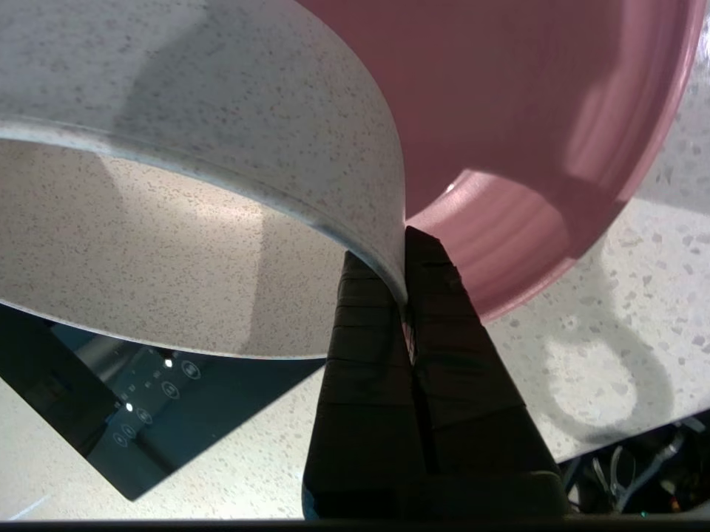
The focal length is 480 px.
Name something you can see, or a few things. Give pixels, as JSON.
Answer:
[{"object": "black hob", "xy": [156, 400]}, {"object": "speckled countertop", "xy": [688, 259]}, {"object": "pale-pink plate", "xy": [526, 111]}]

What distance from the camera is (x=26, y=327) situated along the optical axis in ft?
1.096

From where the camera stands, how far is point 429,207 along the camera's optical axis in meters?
0.179

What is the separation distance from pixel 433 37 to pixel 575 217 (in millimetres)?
70

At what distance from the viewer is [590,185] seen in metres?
0.145

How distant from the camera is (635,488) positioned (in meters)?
0.916

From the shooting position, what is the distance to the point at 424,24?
14.9 cm

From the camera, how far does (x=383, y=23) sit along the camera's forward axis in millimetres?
153

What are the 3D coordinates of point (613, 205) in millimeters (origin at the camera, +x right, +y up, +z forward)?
(71, 17, 133)

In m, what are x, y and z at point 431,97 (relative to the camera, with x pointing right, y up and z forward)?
(0.025, 0.056, 0.159)

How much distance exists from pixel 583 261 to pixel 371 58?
3.97 inches

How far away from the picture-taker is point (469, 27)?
0.145 metres

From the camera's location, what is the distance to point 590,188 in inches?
5.70
